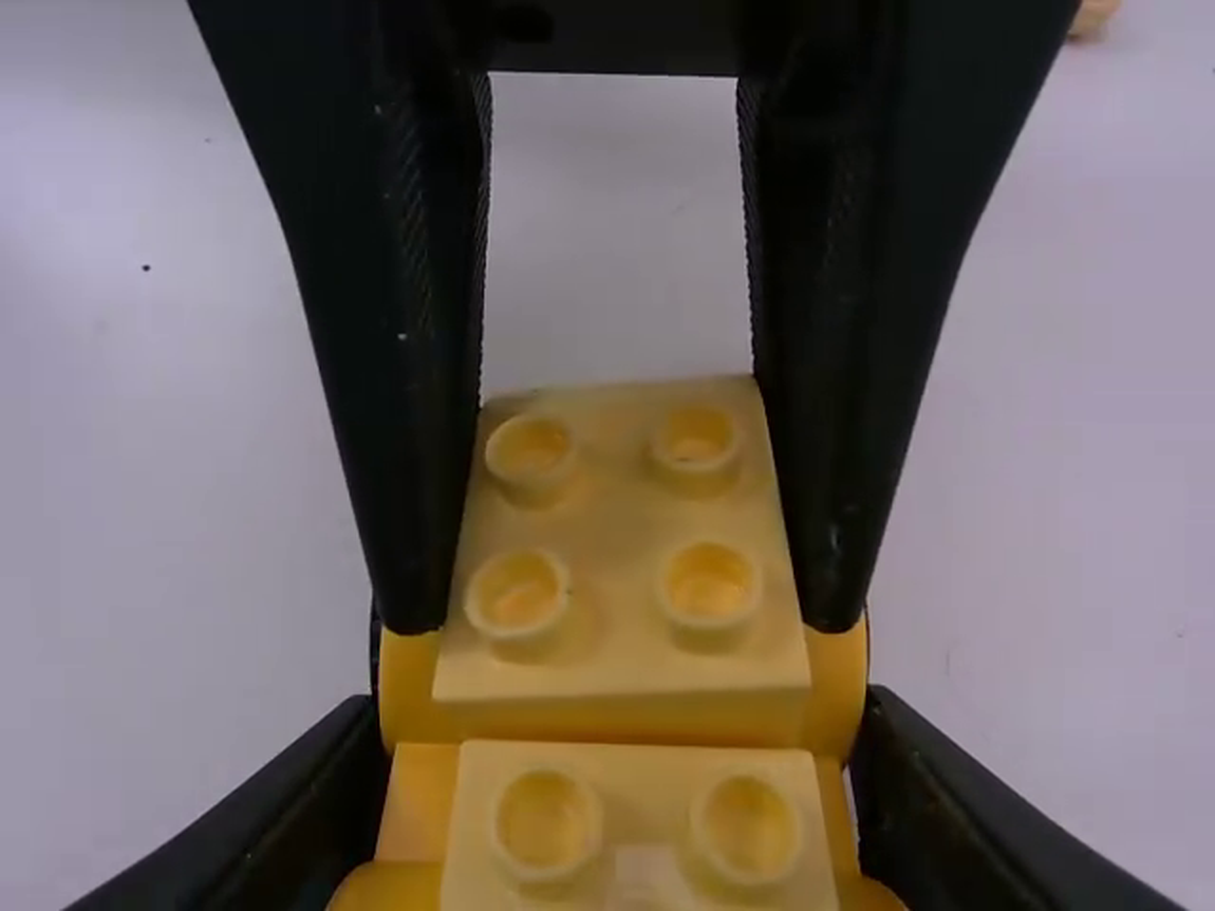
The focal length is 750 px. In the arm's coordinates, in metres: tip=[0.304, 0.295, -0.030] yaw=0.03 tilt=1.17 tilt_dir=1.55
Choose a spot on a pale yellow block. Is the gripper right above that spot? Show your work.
Pale yellow block: pixel (635, 473)
Where the gripper would land: (615, 737)
Gap right in the image: about -0.003 m
Gap up in the image: about 0.013 m
Image right, in the arm's axes = (cos(yaw), sin(yaw)) = (cos(0.03), sin(0.03)) = (1.000, 0.030)
Image up, in the arm's axes = (-sin(yaw), cos(yaw)) = (-0.030, 1.000)
Move = gap right * image right + gap up * image up = -0.003 * (1.000, 0.030) + 0.013 * (-0.030, 1.000) = (-0.003, 0.013) m
Target = tip + move = (0.304, 0.295) + (-0.003, 0.013) = (0.301, 0.308) m
Distance to move = sqrt((-0.003)^2 + 0.013^2) = 0.013 m
Lined up (within 0.02 m)? 0.013 < 0.02, so yes
